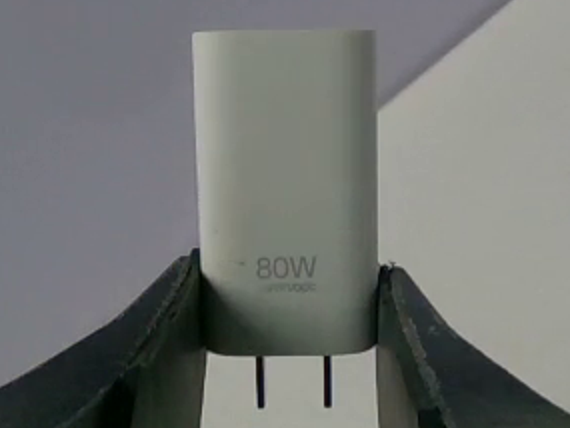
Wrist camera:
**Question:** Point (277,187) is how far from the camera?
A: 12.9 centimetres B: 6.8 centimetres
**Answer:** A

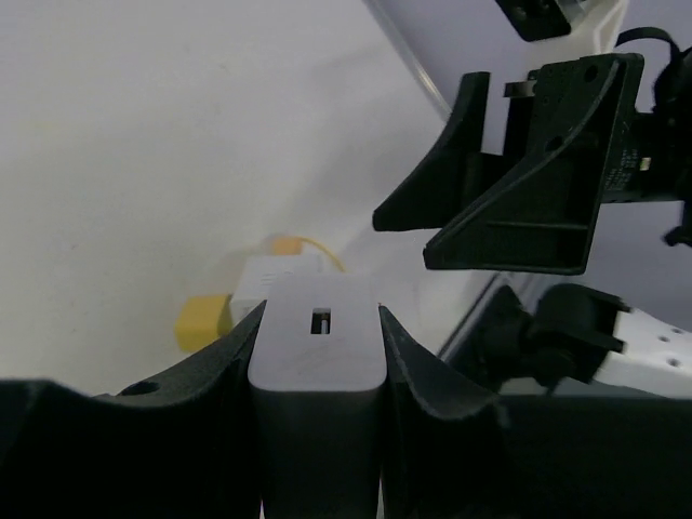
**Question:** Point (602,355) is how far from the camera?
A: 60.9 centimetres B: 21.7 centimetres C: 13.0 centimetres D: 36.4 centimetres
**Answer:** D

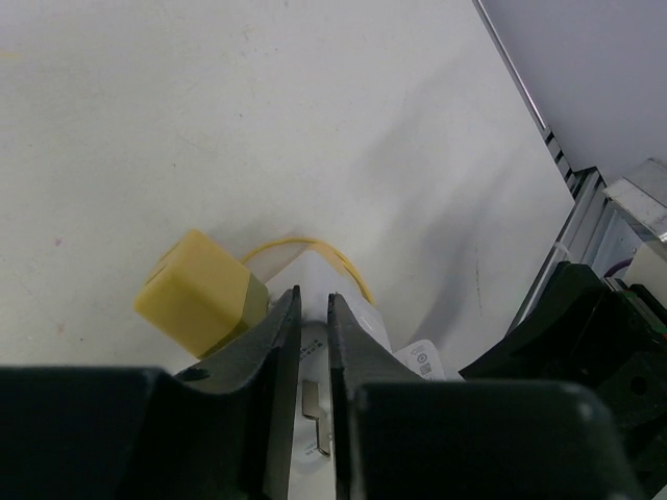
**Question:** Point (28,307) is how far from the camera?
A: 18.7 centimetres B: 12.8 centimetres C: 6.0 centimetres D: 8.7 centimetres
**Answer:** A

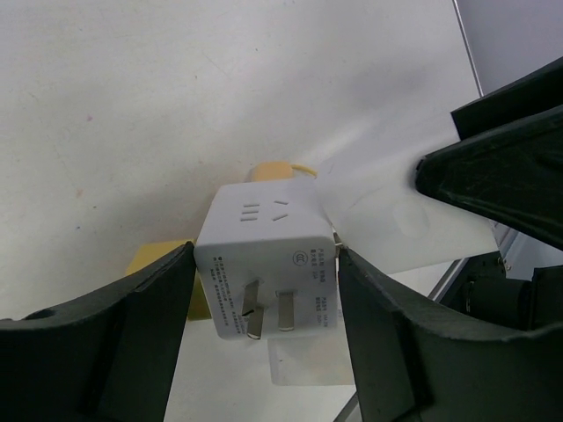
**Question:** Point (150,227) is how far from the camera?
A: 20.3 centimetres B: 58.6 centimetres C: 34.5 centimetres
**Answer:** A

